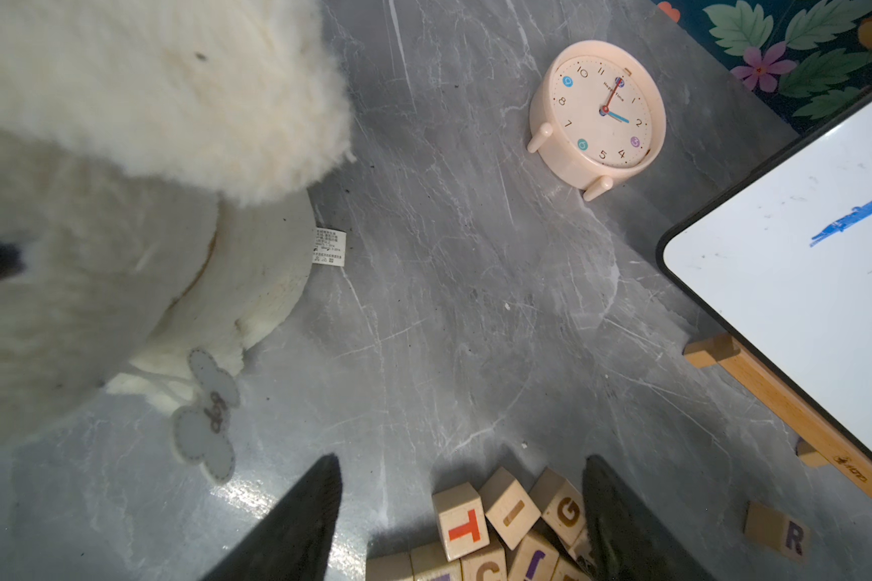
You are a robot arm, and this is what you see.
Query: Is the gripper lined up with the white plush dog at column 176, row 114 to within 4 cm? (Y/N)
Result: N
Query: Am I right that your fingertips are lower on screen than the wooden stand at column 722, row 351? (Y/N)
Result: Y.
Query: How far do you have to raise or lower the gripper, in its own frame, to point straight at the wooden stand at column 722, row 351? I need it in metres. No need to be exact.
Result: The up/down move of the end effector in its own frame that lines it up with the wooden stand at column 722, row 351 is 0.09 m down.
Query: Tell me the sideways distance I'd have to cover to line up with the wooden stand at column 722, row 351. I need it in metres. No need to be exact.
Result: For the wooden stand at column 722, row 351: 0.21 m to the right.
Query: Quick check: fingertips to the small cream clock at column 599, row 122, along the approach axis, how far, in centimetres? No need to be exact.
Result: 27 cm or so.
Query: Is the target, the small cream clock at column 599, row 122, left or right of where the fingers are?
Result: Confirmed: right.
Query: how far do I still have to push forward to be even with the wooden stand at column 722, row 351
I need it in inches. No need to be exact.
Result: 6 in.
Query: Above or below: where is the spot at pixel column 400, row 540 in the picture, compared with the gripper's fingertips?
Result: The spot at pixel column 400, row 540 appears below the gripper's fingertips in the picture.
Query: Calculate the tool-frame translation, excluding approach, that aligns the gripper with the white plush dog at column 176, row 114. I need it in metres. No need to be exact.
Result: To center the white plush dog at column 176, row 114 on the tool axis, the gripper moves 0.06 m to the left and 0.09 m up.
